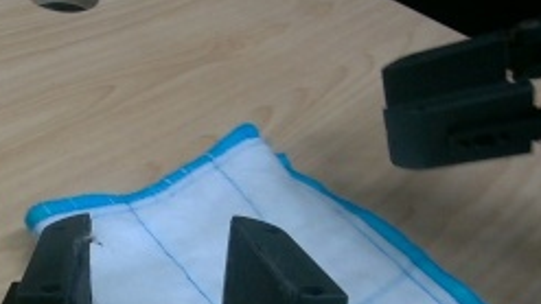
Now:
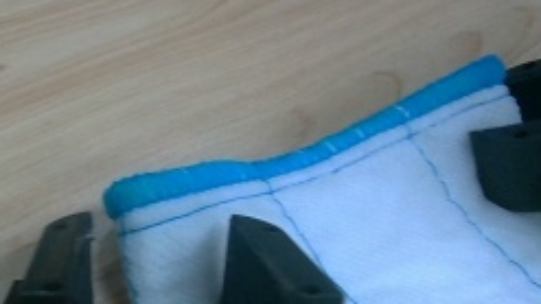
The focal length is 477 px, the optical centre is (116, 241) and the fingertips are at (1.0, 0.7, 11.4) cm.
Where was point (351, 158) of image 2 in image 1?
[181, 185]
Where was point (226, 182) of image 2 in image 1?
[100, 204]
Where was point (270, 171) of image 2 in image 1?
[130, 198]
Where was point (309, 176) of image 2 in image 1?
[156, 198]
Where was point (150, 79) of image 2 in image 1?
[54, 151]
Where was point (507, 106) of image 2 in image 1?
[265, 148]
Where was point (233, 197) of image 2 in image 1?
[106, 213]
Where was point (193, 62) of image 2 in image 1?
[83, 138]
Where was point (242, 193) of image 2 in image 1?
[112, 210]
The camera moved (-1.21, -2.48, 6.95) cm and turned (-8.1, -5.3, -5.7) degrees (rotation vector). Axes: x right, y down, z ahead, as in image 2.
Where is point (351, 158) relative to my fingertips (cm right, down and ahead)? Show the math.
Same point in image 1: (181, 185)
Lens distortion: small
With the camera's turn undone = (181, 185) rotated by (8.1, 5.3, 5.7) degrees = (238, 123)
Parallax in x = 238 - 351 = -113 px
Pixels from centre = 238 - 116 = 122 px
Depth = (focal length * move right - pixels from centre * move ahead) / parallax = (477 * (-1.21) - 122 * 6.95) / (-113) = (-577.17 - 847.9) / (-113) = -1425.07 / (-113) = 12.6 cm
Right of the camera = (x - centre x) * depth / focal length = (351 - 116) * 12.6 / 477 = 6.2 cm
Down from the camera = (y - centre y) * depth / focal length = (158 - 241) * 12.6 / 477 = -2.2 cm
Offset = (right, down, depth) - fingertips = (6.2, -2.2, 12.6) - (1.0, 0.7, 11.4) = (5.2, -2.9, 1.2) cm
Between the fingers? no
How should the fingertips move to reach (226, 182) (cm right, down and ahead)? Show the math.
Same point in image 1: (100, 204)
Lens distortion: small
With the camera's turn undone = (100, 204) rotated by (8.1, 5.3, 5.7) degrees = (152, 136)
Parallax in x = 152 - 226 = -74 px
Pixels from centre = 152 - 116 = 36 px
Depth = (focal length * move right - pixels from centre * move ahead) / parallax = (477 * (-1.21) - 36 * 6.95) / (-74) = (-577.17 - 250.2) / (-74) = -827.37 / (-74) = 11.2 cm
Right of the camera = (x - centre x) * depth / focal length = (226 - 116) * 11.2 / 477 = 2.6 cm
Down from the camera = (y - centre y) * depth / focal length = (182 - 241) * 11.2 / 477 = -1.4 cm
Offset = (right, down, depth) - fingertips = (2.6, -1.4, 11.2) - (1.0, 0.7, 11.4) = (1.6, -2.1, -0.2) cm
Between the fingers? no
